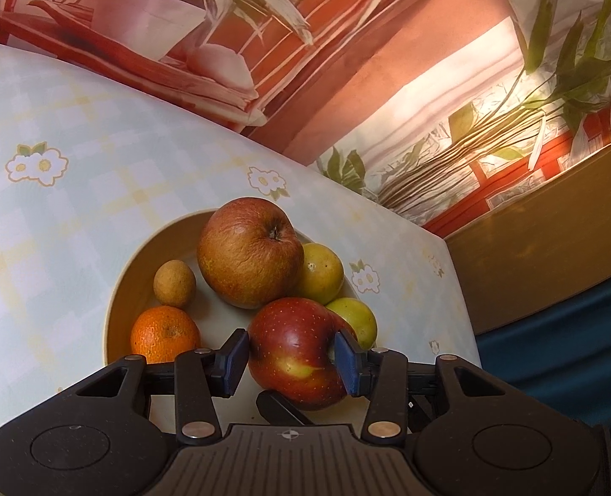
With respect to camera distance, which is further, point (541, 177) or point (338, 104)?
point (541, 177)

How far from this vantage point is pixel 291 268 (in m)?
0.178

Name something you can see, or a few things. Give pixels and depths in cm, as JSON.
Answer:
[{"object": "bowl", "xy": [129, 289], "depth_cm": 14.0}]

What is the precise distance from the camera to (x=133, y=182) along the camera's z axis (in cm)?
19.4

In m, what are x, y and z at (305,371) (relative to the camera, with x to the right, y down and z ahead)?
(0.000, 0.055, 0.135)

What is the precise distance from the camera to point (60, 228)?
145 millimetres

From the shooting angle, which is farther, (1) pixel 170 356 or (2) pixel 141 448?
(1) pixel 170 356

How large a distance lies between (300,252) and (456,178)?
0.451 m

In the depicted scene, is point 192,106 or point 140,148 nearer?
point 140,148

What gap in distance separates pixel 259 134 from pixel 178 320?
343 millimetres

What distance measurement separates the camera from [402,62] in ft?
1.098

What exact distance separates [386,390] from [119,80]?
41.1 cm

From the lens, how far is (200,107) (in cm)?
35.8

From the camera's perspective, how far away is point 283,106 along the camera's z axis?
39.0cm

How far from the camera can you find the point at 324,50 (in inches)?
12.48

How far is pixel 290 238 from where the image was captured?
0.607ft

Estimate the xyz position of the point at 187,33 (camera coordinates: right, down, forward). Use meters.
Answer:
(-0.126, -0.240, 0.271)

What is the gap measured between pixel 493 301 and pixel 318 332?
73.8cm
